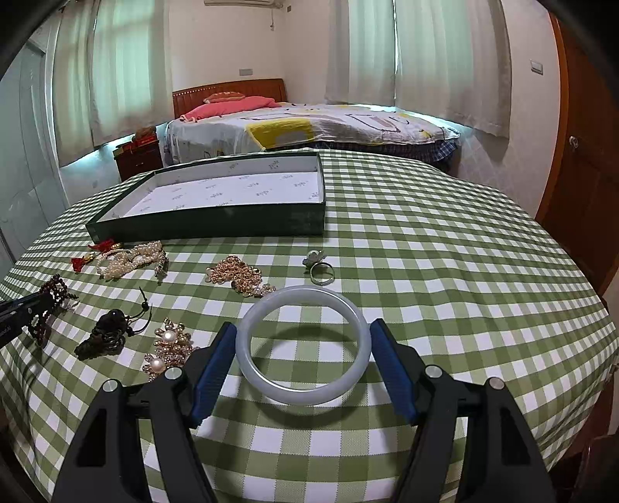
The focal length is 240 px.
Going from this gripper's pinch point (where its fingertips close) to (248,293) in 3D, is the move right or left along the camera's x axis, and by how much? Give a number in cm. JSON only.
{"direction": "left", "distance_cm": 4.1}

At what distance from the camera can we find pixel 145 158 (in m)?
1.69

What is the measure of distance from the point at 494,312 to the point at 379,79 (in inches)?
77.82

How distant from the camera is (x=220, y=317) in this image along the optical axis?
0.16 m

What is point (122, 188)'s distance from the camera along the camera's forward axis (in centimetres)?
45.9

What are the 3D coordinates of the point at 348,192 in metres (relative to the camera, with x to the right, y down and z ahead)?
(0.067, -0.105, 0.322)

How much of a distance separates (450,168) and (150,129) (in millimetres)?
2600

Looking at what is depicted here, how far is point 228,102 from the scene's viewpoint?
1.81 m

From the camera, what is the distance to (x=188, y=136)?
1.13 meters

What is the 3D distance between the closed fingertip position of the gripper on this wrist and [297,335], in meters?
0.02

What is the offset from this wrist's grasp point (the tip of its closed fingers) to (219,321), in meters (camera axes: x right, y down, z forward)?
(-0.059, 0.003, 0.028)

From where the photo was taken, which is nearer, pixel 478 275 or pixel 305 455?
pixel 305 455

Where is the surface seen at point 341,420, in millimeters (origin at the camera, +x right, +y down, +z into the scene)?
(20, 79, 102)

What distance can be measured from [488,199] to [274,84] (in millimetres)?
2977

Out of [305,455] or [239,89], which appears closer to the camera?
[305,455]

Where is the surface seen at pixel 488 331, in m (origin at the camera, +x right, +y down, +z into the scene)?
(0.141, 0.050, 0.133)

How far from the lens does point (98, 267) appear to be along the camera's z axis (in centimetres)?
19.8

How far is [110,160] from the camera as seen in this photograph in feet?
5.51

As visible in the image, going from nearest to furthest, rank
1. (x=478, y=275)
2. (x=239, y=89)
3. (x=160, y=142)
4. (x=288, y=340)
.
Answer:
(x=288, y=340) < (x=478, y=275) < (x=160, y=142) < (x=239, y=89)

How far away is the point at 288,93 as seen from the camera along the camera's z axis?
2.40m

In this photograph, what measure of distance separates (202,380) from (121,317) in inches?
5.08

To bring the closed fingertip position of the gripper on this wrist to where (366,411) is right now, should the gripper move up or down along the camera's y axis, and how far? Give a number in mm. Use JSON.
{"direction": "down", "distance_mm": 40}

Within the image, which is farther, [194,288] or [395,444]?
[194,288]

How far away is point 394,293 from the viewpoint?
0.565 feet

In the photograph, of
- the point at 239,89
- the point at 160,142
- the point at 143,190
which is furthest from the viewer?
the point at 239,89

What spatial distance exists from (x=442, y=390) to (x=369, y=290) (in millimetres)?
117

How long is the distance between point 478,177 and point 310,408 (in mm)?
1782
